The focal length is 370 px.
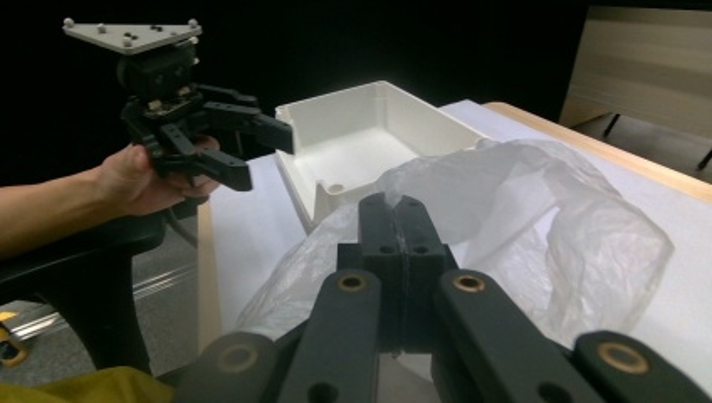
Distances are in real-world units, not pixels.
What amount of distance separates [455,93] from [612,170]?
0.75 meters

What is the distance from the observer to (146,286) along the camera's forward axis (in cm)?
146.1

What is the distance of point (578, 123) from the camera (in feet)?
6.42

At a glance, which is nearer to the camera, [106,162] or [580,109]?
[106,162]

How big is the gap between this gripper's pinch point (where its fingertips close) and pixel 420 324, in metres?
0.04

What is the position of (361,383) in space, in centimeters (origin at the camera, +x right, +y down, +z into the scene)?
(0.1, 2.4, 4.7)

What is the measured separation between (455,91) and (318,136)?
0.68m

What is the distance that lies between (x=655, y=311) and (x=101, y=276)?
56.0 centimetres

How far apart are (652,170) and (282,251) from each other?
1.545ft

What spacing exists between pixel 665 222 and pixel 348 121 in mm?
448

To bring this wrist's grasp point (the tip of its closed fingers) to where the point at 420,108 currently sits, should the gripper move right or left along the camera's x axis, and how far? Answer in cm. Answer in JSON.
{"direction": "right", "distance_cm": 8.2}

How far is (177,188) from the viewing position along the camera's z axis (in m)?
0.34

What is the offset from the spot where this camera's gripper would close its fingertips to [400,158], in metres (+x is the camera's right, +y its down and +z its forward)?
(0.060, -0.071, 0.441)

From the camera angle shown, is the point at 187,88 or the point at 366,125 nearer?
the point at 187,88

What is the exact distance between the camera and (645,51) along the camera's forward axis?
1337mm

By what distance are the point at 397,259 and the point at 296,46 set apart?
3.126 feet

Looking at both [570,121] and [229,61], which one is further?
[570,121]

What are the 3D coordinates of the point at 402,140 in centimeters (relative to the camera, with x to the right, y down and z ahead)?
(7.6, -9.9, 59.4)

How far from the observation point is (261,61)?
0.92 meters

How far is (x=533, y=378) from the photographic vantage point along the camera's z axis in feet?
0.16

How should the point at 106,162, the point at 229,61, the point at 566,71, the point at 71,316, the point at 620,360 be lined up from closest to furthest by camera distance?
the point at 620,360 < the point at 106,162 < the point at 71,316 < the point at 229,61 < the point at 566,71

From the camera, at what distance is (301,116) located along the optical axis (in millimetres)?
595

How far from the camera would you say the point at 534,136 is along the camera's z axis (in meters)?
0.55

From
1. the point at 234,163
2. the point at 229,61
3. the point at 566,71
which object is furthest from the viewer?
the point at 566,71

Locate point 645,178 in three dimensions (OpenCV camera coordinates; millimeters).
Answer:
(343, -26, 427)

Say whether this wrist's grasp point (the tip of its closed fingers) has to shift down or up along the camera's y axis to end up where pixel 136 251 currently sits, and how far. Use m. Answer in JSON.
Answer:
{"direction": "down", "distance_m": 0.053}

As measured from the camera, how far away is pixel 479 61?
111.4cm
